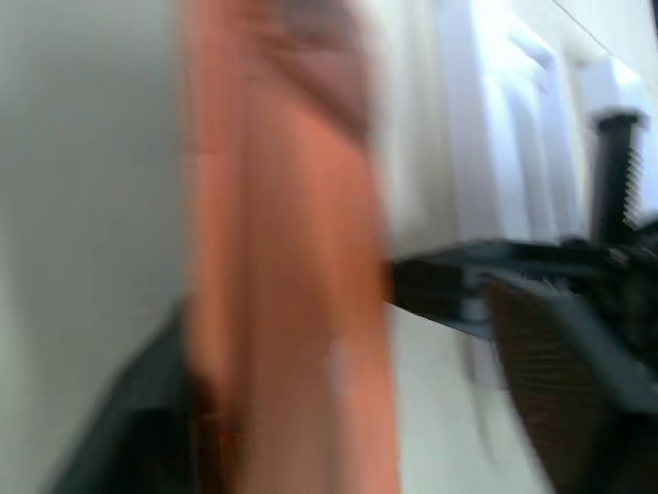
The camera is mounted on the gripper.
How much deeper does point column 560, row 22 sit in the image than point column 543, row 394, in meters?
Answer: 0.275 metres.
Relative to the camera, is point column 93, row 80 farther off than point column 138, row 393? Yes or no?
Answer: Yes.
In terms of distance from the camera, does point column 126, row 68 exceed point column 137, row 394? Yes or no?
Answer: Yes.
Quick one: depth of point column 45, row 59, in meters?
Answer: 0.100 metres.
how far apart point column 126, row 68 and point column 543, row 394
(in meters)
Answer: 0.125 metres.
